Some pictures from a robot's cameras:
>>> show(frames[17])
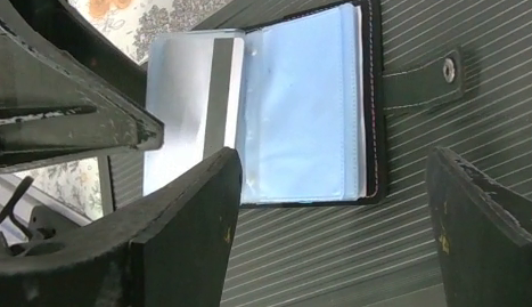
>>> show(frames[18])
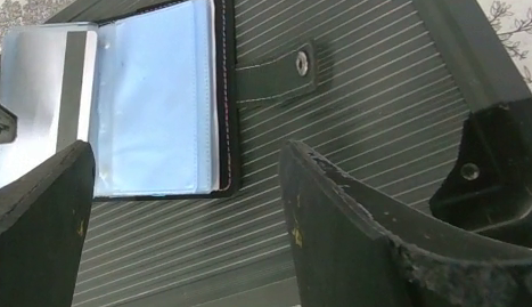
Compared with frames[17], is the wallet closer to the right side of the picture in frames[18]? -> no
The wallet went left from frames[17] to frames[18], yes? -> yes
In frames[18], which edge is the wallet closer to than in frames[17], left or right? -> left
